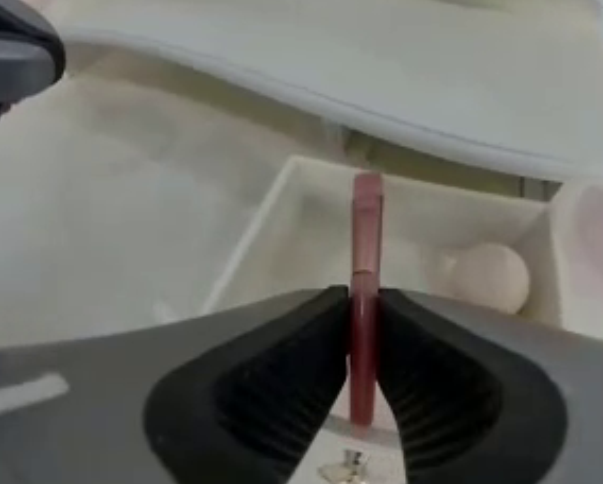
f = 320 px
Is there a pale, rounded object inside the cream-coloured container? Yes, a pale rounded object sits toward the right side of the container.
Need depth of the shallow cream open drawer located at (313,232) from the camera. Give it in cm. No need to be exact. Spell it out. twenty centimetres
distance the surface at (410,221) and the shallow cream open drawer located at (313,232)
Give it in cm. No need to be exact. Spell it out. six centimetres
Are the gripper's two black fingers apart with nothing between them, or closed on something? closed on something
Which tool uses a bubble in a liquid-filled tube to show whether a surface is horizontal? a spirit level
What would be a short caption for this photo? Gripper holding a reddish pen-like object over a pale bin
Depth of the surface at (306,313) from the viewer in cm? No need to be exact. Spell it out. ten centimetres
